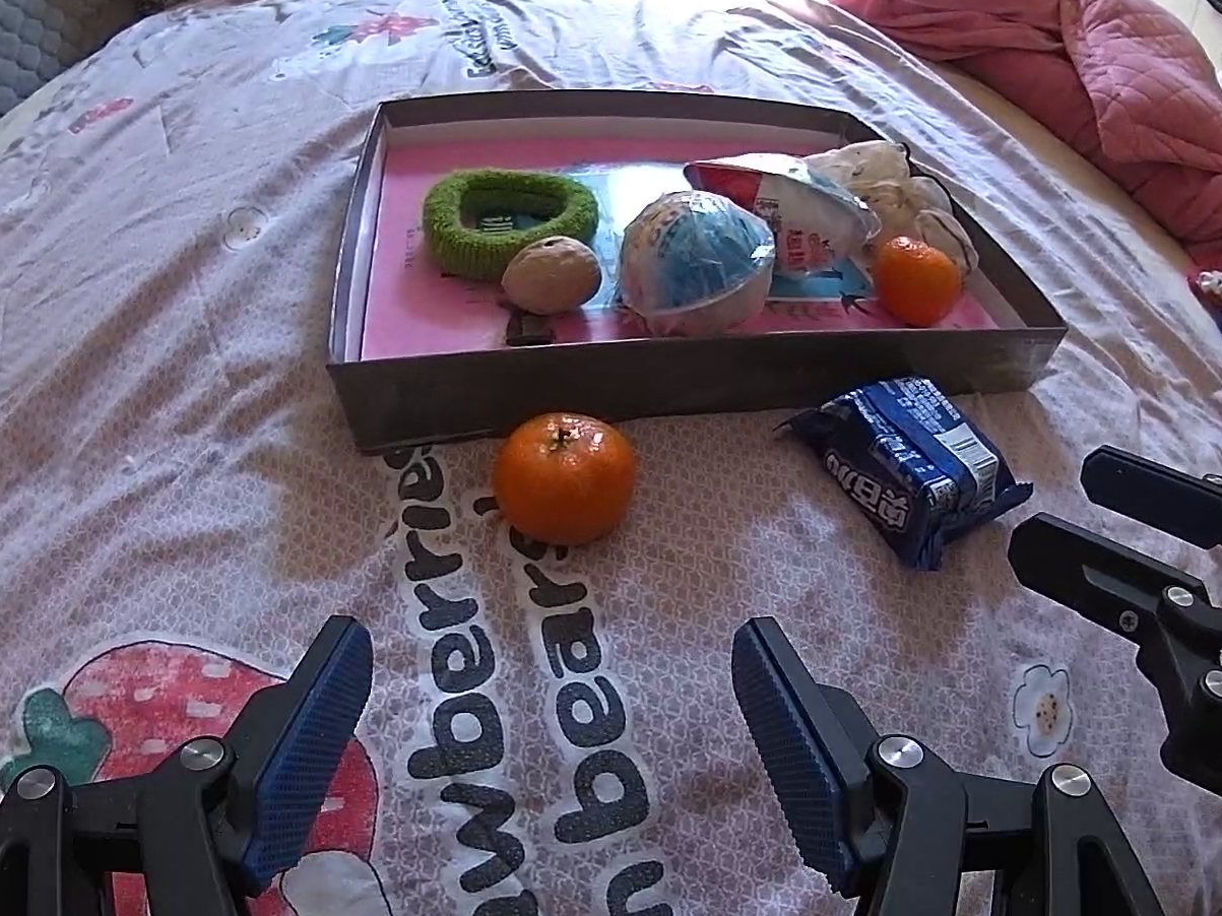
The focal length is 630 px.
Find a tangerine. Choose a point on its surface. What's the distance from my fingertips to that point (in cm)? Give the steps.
Where the fingertips would meet: pixel (556, 625), depth ≈ 13.1 cm
Tangerine: pixel (564, 477), depth ≈ 16.1 cm
Ahead = object depth − fingertip depth = 16.1 − 13.1 = 3.0 cm
Right of the fingertips ≈ 0.2 cm
Down from the fingertips ≈ -3.1 cm
Straight-line distance = √(ahead² + right² + down²) = √(3.0² + 0.2² + (-3.1)²) = 4.3 cm
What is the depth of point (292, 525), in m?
0.175
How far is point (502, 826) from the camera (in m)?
0.127
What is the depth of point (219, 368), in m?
0.212
